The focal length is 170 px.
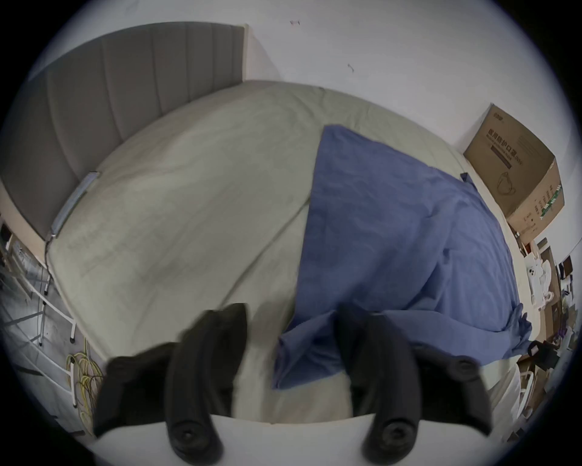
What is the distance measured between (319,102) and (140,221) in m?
0.60

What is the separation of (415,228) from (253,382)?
238mm

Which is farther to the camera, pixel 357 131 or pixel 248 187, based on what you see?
pixel 357 131

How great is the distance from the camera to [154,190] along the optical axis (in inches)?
7.00

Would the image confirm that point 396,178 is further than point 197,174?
Yes

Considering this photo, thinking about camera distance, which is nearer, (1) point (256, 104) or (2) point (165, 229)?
(2) point (165, 229)

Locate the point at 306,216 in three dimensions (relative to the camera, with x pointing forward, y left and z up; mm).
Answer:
(181, -16, 19)

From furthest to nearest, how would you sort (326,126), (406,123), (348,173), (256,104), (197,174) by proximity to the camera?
(406,123) > (256,104) > (326,126) > (348,173) > (197,174)

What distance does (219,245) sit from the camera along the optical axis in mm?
149

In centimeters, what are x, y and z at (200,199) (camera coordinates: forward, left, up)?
(17.8, 10.4, 4.0)

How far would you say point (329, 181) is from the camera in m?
0.22

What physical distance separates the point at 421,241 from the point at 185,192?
0.30 meters

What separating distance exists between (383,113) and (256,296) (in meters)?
0.85

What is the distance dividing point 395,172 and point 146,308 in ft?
1.30

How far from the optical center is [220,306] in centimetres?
11.9

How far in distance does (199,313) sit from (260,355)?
0.06m

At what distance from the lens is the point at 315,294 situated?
13.2 centimetres

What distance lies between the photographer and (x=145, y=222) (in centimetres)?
15.0

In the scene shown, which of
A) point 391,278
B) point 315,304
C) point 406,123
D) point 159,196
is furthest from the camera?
point 406,123

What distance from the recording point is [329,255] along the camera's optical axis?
15.5cm

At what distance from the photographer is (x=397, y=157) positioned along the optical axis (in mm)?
306

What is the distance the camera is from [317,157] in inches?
9.91

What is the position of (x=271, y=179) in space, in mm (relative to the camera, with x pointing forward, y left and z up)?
(209, 25, 69)
